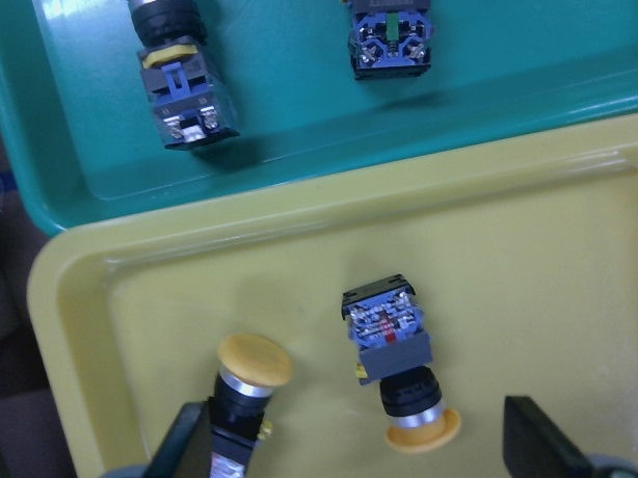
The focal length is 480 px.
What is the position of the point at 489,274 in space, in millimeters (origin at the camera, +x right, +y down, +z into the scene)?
(87, 18, 247)

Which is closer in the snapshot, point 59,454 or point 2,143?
point 2,143

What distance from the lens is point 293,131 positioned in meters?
0.239

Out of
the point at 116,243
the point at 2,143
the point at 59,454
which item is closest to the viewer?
the point at 116,243

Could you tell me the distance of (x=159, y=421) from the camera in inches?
10.37

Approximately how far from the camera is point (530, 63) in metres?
0.231

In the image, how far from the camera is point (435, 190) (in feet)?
0.722

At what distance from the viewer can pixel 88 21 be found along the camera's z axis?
9.25 inches

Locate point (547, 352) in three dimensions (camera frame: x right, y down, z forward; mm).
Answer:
(119, 59, 252)

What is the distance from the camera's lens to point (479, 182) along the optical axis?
0.219 m

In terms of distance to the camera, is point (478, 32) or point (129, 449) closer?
point (478, 32)

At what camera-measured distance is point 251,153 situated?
0.792ft

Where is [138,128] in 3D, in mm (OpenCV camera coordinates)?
(-90, -55, 242)

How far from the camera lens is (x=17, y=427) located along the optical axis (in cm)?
26.1

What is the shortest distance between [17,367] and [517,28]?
30.8 centimetres

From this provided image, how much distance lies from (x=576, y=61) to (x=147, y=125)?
21.1cm

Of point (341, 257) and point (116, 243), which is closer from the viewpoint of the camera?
point (116, 243)

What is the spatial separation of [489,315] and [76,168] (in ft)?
0.734

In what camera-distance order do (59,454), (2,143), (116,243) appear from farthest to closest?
(59,454)
(2,143)
(116,243)

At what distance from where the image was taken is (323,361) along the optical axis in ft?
0.843

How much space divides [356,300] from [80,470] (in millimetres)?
160

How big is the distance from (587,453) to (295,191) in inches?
8.27

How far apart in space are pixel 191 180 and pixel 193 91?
0.050 meters
